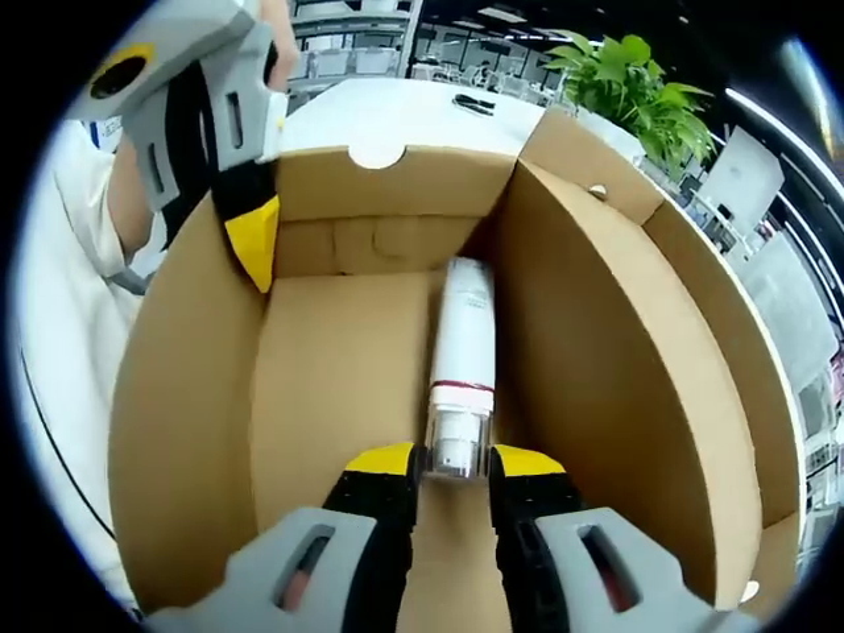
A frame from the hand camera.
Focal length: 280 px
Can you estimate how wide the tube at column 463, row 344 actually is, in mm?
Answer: 29 mm
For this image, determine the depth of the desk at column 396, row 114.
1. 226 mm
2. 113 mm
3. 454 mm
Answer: 3
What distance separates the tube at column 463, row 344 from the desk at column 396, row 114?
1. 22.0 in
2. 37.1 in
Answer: 1
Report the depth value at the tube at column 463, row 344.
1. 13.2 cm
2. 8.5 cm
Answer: 1
